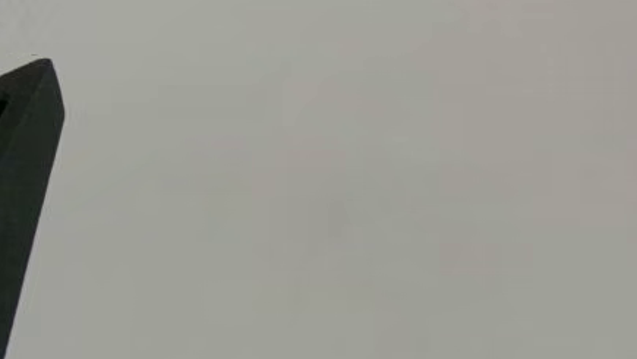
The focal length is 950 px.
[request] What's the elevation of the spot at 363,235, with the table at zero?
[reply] Approximately 0.0 cm
